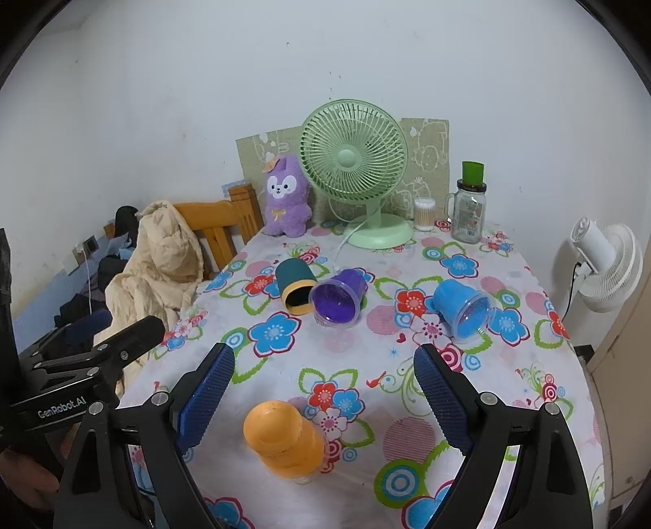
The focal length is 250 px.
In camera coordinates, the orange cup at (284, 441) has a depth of 17 centimeters.
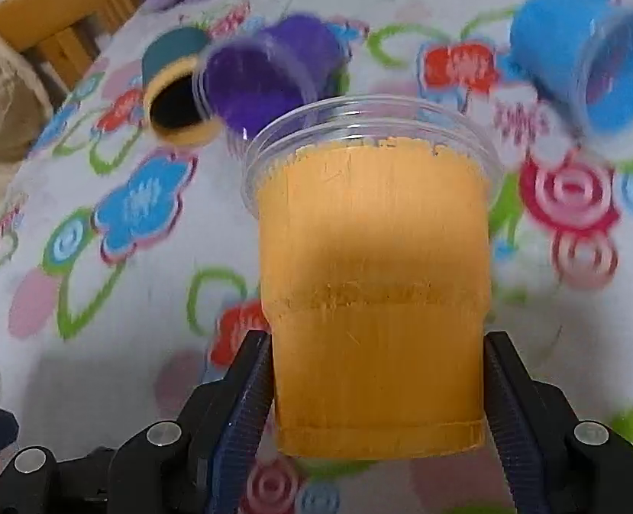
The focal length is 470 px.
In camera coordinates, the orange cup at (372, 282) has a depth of 10 centimeters.
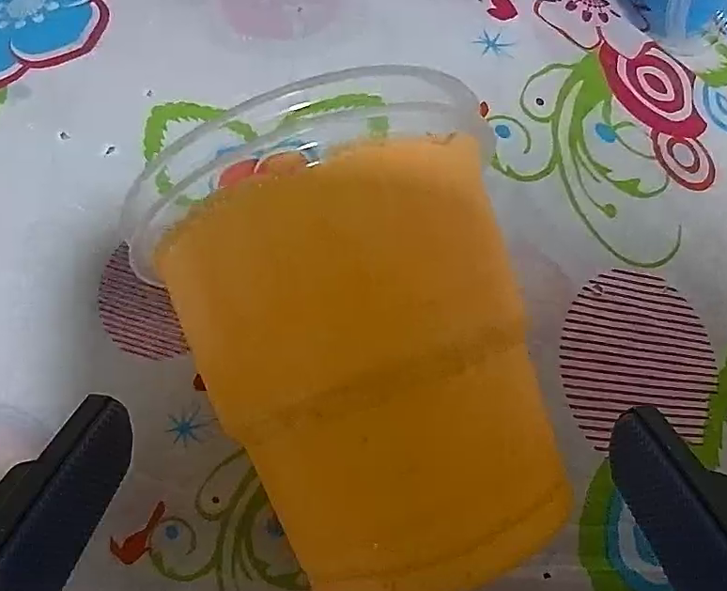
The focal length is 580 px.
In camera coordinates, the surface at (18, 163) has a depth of 15 centimeters.
